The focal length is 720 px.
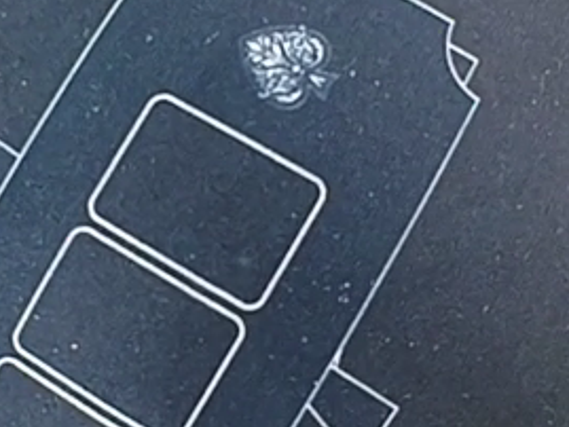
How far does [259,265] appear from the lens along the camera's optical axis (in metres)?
0.158

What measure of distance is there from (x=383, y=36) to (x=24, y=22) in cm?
8.7

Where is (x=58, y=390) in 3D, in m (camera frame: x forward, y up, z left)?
(0.154, -0.040, 0.051)

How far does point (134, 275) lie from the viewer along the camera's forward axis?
0.158 metres

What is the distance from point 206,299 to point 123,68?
57 millimetres

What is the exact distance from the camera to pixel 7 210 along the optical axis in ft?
0.522

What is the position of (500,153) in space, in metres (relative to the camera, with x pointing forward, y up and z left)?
(0.161, 0.014, -0.050)

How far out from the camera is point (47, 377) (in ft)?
0.508

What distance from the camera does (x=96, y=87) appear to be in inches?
6.40

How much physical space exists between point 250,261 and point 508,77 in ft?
0.245

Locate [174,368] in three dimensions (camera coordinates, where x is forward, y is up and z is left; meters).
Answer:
(0.155, -0.034, 0.024)

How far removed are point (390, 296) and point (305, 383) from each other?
0.088ft

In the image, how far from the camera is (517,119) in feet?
0.533

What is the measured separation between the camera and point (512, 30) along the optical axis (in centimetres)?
16.5

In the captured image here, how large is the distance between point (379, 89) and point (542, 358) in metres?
0.072

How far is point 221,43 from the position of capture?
16.4 centimetres

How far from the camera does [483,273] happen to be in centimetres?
15.8
